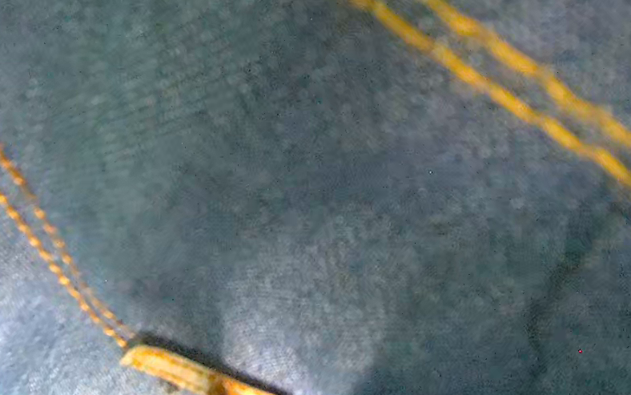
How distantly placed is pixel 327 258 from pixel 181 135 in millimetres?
23

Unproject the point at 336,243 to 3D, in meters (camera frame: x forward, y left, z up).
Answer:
(0.068, -0.002, -0.005)

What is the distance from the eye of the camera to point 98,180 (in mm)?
73

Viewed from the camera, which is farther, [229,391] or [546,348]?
[229,391]

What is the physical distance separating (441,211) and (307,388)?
3.6 centimetres

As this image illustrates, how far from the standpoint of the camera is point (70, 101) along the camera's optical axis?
0.066 meters

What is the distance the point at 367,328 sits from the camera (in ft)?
0.242

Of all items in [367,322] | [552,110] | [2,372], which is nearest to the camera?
[552,110]

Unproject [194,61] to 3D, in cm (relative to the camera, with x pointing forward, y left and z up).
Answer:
(5.8, 1.3, 1.4)

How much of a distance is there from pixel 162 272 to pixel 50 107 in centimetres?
2.7

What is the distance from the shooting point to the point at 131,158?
69 millimetres

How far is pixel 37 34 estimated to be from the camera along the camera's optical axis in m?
0.062

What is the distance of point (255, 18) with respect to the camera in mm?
54

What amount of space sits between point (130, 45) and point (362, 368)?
5.0cm

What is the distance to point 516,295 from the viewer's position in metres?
0.065

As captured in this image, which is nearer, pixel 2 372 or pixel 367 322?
pixel 367 322

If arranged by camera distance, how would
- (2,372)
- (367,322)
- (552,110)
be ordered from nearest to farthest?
(552,110) → (367,322) → (2,372)

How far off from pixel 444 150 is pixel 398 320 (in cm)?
2.4

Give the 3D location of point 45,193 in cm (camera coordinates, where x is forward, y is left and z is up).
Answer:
(7.8, 4.0, 0.1)

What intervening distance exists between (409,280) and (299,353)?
0.071 feet

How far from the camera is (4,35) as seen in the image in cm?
6.4

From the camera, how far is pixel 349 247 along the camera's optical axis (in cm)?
6.8

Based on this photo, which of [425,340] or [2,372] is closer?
[425,340]
